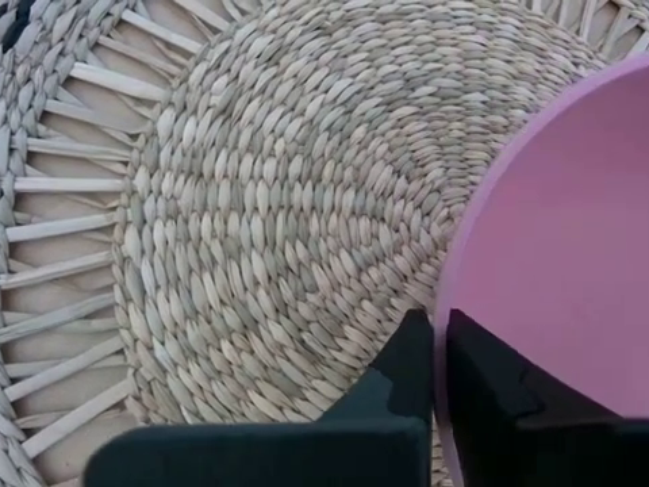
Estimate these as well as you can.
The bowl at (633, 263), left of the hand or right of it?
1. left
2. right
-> 2.
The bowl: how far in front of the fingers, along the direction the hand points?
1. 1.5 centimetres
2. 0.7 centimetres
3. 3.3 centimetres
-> 3.
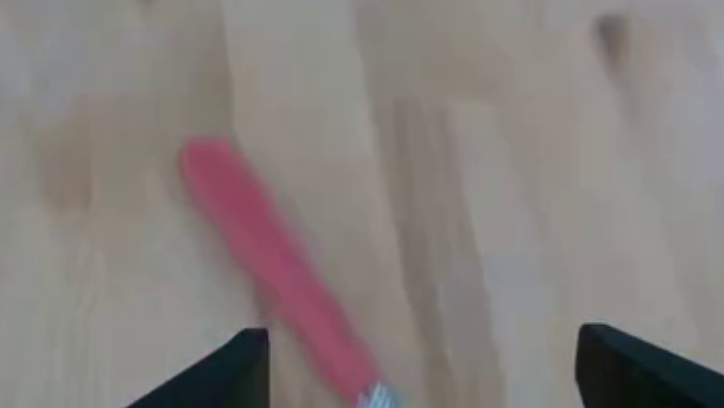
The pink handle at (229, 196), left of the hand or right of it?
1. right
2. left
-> 2.
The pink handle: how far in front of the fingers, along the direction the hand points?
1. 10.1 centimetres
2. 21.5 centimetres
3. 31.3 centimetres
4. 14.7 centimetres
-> 1.
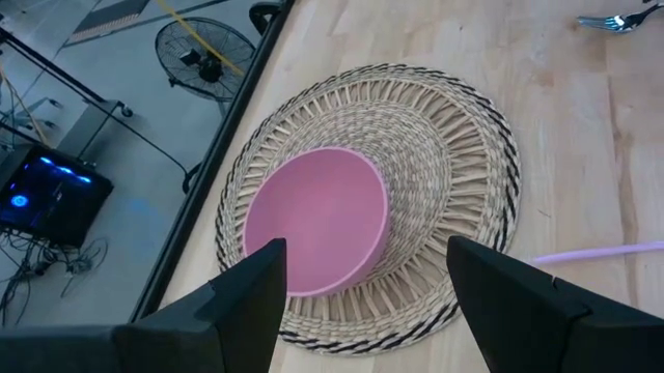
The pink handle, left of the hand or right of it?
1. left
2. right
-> 2.
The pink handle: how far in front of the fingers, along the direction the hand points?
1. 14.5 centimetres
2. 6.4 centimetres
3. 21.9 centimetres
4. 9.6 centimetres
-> 1.
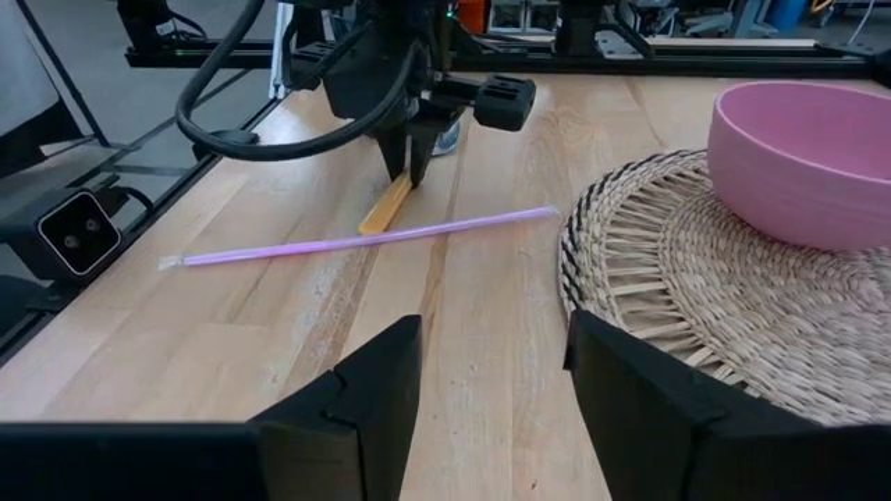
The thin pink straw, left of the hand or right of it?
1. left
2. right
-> 1.
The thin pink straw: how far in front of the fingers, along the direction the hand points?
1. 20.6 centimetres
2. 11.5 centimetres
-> 1.
